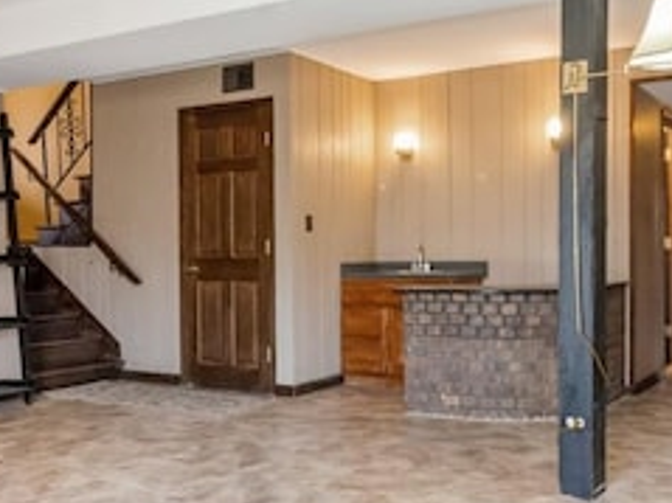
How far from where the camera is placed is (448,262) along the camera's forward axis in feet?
23.1

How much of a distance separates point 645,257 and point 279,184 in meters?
3.00

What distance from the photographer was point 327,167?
22.3ft

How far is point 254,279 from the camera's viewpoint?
6.57m

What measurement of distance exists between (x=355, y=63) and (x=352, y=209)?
123 cm

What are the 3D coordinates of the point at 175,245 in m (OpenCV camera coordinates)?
(-1.33, -0.04, 6.99)

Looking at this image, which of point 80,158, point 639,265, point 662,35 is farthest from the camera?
point 80,158

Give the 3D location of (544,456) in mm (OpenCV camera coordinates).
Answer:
(1141, 1125, 4431)

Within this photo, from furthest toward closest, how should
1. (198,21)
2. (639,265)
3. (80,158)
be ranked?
1. (80,158)
2. (639,265)
3. (198,21)

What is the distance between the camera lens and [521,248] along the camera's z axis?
6.72 metres

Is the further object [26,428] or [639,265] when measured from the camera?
[639,265]

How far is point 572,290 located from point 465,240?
10.6 feet

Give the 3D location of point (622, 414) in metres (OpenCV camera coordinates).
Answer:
(1.97, 1.12, 5.56)

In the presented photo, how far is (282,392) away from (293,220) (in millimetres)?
1325

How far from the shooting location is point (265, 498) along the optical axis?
373 cm

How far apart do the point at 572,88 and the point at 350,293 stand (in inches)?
141

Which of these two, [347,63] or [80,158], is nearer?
[347,63]

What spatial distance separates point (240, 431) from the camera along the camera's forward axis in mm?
5166

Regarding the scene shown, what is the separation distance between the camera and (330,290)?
22.3 feet

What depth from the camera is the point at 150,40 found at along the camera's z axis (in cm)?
501

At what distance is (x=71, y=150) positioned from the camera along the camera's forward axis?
884cm

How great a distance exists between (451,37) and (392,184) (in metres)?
1.80

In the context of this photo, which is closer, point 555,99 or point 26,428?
point 26,428
